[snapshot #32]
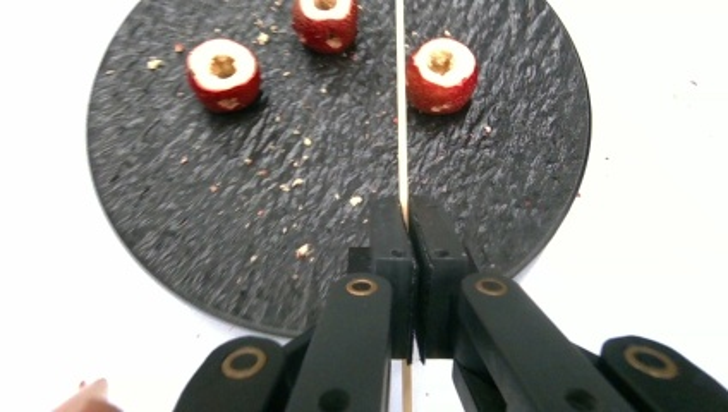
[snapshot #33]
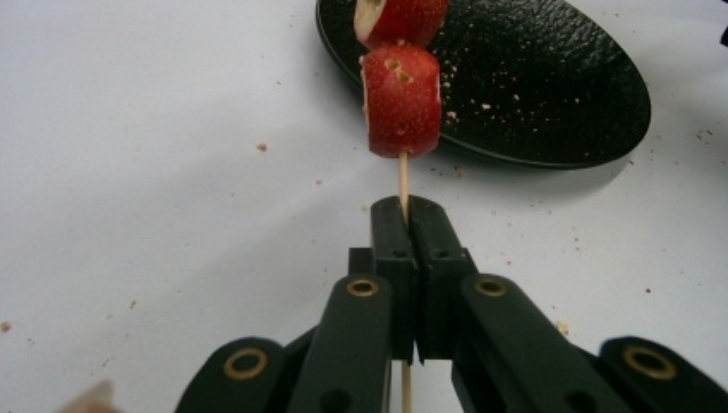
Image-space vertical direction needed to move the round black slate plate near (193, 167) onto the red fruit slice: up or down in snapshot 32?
up

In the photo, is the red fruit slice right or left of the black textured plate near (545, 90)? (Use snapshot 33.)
left

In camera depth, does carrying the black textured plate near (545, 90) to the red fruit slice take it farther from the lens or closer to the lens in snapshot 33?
closer

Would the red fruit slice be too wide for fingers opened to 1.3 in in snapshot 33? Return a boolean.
false

